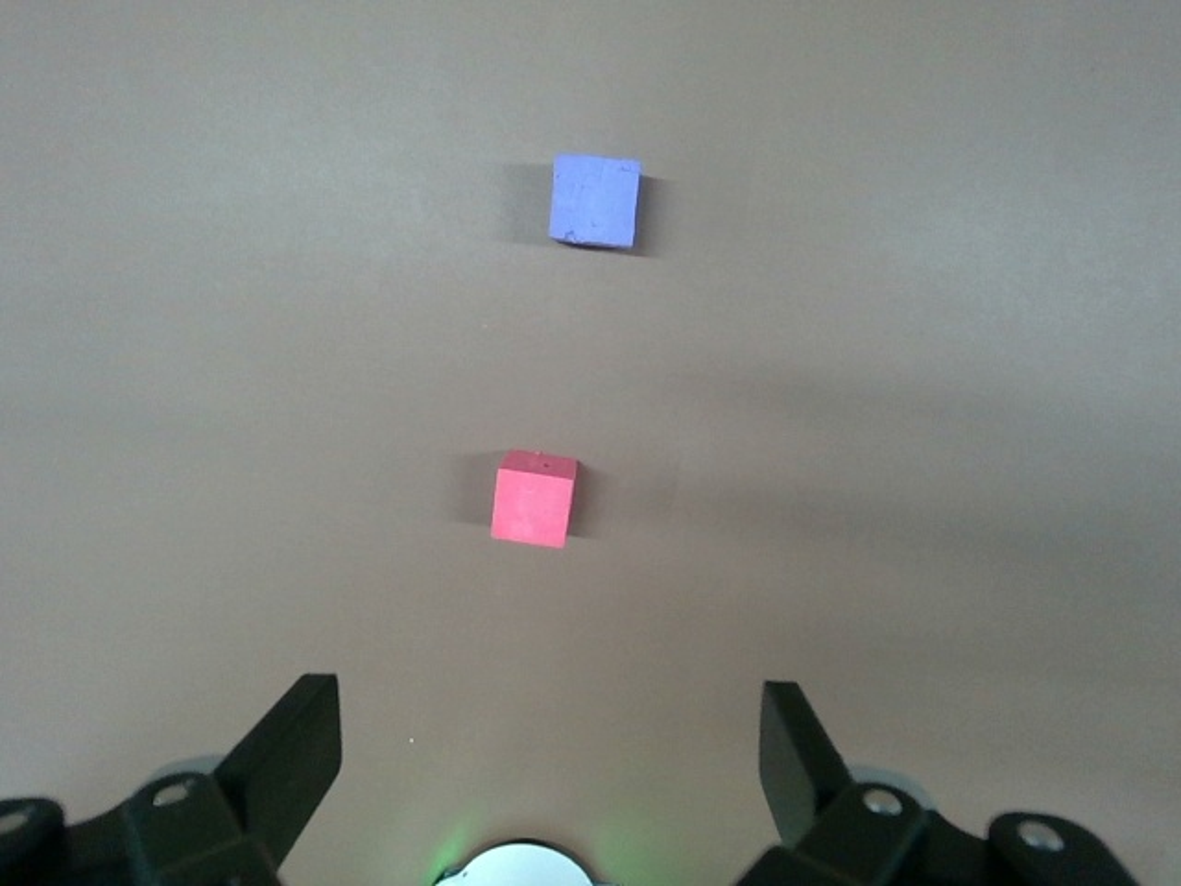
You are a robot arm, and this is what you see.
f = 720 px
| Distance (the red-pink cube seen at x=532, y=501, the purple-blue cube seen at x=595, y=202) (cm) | 23.1 |
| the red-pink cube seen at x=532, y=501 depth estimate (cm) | 56.9 |
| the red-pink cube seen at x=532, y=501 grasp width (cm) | 6.3 |
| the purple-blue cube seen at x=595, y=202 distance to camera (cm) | 51.3 |
